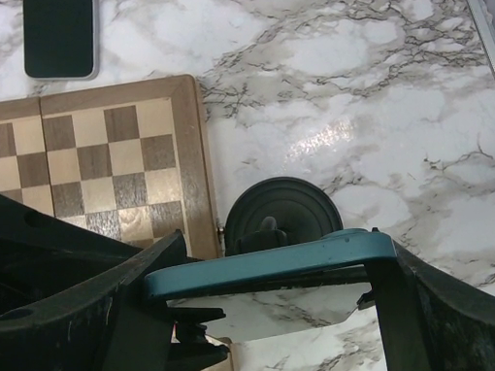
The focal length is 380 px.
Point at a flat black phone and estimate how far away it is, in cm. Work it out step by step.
Pixel: (58, 14)
Opposite edges: (23, 18), (98, 17)
Apparent span = √((98 - 23)² + (18 - 17)²) = 75 px
Actual span ≈ 7.3 cm
Depth = focal length × actual span / apparent span = 380 × 7.3 / 75 = 37.0 cm
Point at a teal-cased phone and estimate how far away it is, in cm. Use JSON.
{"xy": [272, 264], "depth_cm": 9.7}
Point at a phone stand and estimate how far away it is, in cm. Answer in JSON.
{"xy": [282, 210], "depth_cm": 35.7}
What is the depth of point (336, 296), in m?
0.138
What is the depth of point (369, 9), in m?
0.365
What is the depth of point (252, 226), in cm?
35.5
